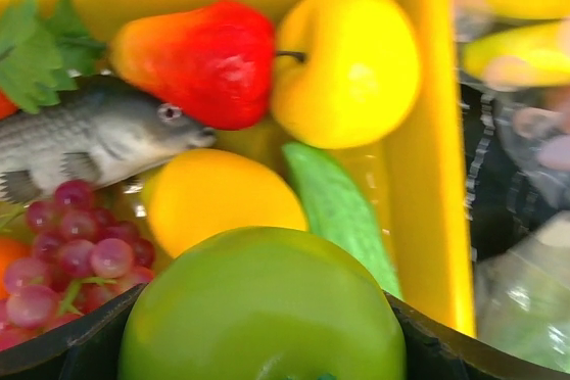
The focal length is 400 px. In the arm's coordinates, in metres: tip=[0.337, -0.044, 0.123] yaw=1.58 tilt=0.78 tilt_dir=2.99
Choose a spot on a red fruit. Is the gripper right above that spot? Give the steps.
Red fruit: pixel (202, 58)
Where the gripper would land: (264, 300)
Error right in the picture ~ -0.022 m
Error up in the picture ~ 0.103 m
Picture right, in the arm's axes = (cos(yaw), sin(yaw)) = (cos(1.58), sin(1.58)) = (-0.009, 1.000)
Picture up, in the arm's axes = (-sin(yaw), cos(yaw)) = (-1.000, -0.009)
Move = error right * picture right + error up * picture up = -0.022 * (-0.009, 1.000) + 0.103 * (-1.000, -0.009) = (-0.103, -0.023) m
Goal = tip + move = (0.337, -0.044) + (-0.103, -0.023) = (0.234, -0.067) m
Length of the move = sqrt((-0.103)**2 + (-0.023)**2) = 0.106 m
Lined up (within 0.02 m)? 0.106 >= 0.02, so no
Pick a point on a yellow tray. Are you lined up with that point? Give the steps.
Yellow tray: pixel (412, 173)
Where the gripper would land: (264, 300)
Error right in the picture ~ 0.099 m
Error up in the picture ~ 0.056 m
Picture right, in the arm's axes = (cos(yaw), sin(yaw)) = (cos(1.58), sin(1.58)) = (-0.009, 1.000)
Picture up, in the arm's axes = (-sin(yaw), cos(yaw)) = (-1.000, -0.009)
Move = error right * picture right + error up * picture up = 0.099 * (-0.009, 1.000) + 0.056 * (-1.000, -0.009) = (-0.057, 0.098) m
Goal = tip + move = (0.337, -0.044) + (-0.057, 0.098) = (0.280, 0.054) m
Length of the move = sqrt((-0.057)**2 + 0.098**2) = 0.113 m
Lined up (within 0.02 m)? 0.113 >= 0.02, so no
